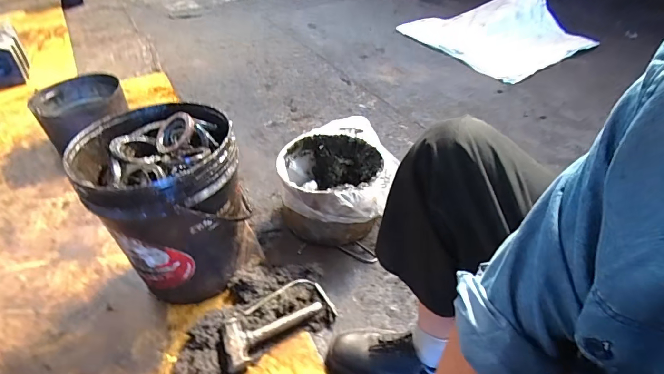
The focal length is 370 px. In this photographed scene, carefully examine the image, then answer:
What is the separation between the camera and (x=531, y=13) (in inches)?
95.82

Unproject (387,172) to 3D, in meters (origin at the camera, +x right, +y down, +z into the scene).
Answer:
(0.149, -0.039, 0.982)

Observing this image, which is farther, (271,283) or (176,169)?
(271,283)

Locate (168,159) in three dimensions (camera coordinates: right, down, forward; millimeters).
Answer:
(-318, -53, 718)

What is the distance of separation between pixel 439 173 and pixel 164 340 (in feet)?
2.28

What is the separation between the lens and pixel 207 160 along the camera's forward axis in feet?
2.22

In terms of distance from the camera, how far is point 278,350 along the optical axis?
0.79 m

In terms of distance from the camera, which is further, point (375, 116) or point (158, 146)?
point (375, 116)

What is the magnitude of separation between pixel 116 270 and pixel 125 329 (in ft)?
0.62

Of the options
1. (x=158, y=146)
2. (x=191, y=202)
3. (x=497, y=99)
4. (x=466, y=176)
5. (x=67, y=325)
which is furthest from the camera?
(x=497, y=99)

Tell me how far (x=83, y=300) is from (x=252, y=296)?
411mm

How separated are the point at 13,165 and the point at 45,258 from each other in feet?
1.68

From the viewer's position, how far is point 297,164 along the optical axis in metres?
1.10

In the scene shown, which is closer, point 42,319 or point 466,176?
point 466,176

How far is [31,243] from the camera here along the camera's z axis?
39.72 inches

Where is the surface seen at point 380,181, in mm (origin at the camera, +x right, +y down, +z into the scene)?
(123, -15, 932)

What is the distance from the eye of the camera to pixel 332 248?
3.295 ft

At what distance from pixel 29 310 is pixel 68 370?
21.2cm

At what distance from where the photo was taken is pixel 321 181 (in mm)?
1147

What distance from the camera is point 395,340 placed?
0.73 metres

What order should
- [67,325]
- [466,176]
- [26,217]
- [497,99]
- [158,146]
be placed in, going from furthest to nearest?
1. [497,99]
2. [26,217]
3. [67,325]
4. [158,146]
5. [466,176]

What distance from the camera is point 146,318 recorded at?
84.5 cm

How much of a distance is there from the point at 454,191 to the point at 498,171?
0.06m
